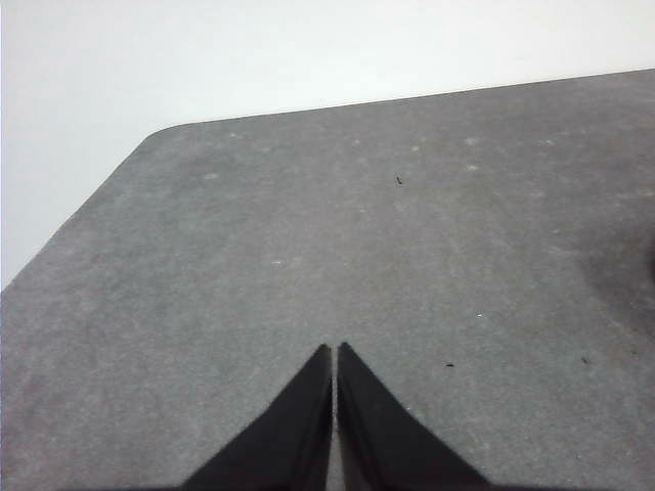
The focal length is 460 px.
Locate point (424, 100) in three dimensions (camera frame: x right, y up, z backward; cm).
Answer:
(13.0, 21.3, -68.1)

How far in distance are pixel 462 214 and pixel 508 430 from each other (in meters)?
0.211

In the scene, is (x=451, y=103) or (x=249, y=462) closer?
(x=249, y=462)

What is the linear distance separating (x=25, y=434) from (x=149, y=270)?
0.152 meters

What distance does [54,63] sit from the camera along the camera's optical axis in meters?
0.651

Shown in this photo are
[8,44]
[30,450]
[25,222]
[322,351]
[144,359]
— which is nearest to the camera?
[322,351]

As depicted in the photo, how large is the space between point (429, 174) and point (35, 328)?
0.367m

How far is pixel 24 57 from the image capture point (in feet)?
2.111

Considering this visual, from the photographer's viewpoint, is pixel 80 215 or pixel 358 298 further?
pixel 80 215

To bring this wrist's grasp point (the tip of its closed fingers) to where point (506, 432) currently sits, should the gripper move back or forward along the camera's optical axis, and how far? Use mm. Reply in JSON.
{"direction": "forward", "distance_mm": 105}

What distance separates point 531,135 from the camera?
527 mm

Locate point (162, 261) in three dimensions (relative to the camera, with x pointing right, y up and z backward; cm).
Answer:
(-14.6, -1.3, -39.4)

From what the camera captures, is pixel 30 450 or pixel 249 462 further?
pixel 30 450

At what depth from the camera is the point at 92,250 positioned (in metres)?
0.422

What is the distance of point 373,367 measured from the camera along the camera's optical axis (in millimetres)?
271

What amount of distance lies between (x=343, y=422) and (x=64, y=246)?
417 millimetres

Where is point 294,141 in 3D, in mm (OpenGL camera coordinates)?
(-53, 135, -600)

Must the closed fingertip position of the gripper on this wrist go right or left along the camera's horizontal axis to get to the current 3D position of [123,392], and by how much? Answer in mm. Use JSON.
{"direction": "left", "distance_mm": 126}

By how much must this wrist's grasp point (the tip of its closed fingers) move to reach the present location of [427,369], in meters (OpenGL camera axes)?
(0.052, -0.041, -0.142)

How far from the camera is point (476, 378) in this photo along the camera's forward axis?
0.840 feet

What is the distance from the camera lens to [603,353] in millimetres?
261

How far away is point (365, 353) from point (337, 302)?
53 millimetres

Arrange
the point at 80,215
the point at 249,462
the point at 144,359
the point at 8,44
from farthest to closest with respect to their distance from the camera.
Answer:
1. the point at 8,44
2. the point at 80,215
3. the point at 144,359
4. the point at 249,462

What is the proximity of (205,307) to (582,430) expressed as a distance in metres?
0.244

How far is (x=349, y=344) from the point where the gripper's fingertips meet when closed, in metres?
0.169

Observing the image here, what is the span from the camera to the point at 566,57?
2.202 ft

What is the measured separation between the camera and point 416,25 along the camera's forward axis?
0.642 meters
